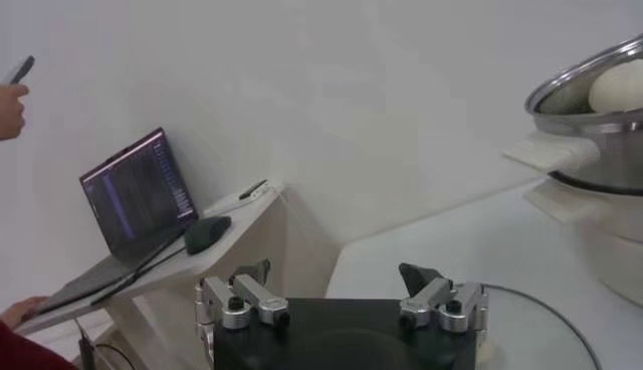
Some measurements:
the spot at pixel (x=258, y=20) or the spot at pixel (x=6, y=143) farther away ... spot at pixel (x=6, y=143)
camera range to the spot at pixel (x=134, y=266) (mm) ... 673
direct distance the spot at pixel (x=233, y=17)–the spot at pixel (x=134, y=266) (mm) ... 573
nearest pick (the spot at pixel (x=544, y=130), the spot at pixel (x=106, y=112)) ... spot at pixel (x=544, y=130)
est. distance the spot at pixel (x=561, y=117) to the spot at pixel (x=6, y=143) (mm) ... 1470
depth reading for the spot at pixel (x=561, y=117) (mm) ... 297
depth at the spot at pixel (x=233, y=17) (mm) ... 731
